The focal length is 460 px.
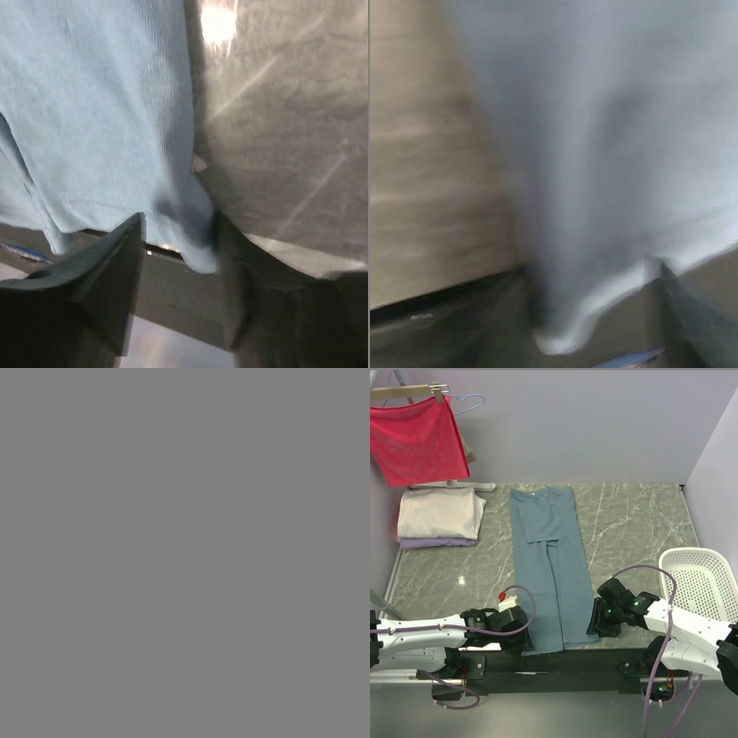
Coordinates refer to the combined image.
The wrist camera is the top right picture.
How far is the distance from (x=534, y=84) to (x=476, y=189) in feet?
0.107

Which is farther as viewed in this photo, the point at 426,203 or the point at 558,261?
the point at 558,261

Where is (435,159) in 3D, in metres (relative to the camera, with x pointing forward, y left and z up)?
(0.119, 0.029, 0.006)

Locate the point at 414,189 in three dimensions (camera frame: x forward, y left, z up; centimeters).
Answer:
(12.1, 3.5, -0.2)

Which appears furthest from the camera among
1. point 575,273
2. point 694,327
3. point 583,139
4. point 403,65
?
point 575,273

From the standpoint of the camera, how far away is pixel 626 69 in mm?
122

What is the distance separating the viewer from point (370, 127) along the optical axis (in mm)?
109

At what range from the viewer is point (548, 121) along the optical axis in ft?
0.398

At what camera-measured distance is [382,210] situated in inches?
4.78

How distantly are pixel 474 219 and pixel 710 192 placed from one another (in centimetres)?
7.9

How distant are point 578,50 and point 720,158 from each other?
0.214 feet

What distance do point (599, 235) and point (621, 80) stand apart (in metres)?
0.050

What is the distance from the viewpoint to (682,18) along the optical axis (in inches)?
4.67

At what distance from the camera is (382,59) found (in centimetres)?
10.2

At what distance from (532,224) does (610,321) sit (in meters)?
0.064

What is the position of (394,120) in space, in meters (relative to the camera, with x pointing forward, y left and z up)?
(0.110, 0.036, 0.014)

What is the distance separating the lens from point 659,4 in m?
0.115

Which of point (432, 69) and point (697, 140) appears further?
point (697, 140)

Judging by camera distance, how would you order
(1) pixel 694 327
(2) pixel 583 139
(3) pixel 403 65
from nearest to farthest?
1. (1) pixel 694 327
2. (3) pixel 403 65
3. (2) pixel 583 139

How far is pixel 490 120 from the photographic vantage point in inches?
4.64

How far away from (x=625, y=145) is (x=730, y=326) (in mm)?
64

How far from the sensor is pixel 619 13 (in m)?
0.113

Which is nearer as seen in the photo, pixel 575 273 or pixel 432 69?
pixel 432 69
